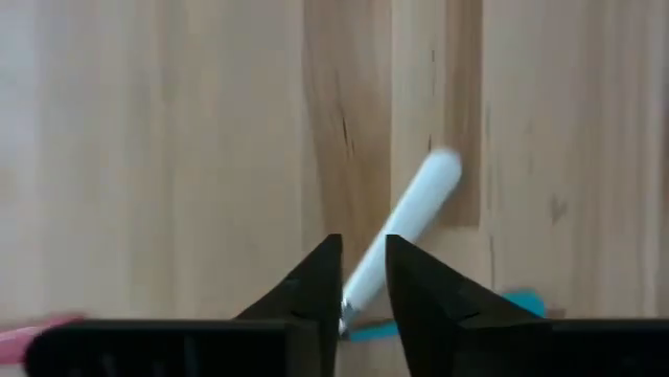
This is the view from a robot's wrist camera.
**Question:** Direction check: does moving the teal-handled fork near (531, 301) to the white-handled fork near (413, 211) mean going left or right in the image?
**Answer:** left

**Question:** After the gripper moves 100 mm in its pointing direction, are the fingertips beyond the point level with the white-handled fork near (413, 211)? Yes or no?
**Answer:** yes

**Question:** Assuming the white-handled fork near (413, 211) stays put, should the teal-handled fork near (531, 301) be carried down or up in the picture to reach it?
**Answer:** up

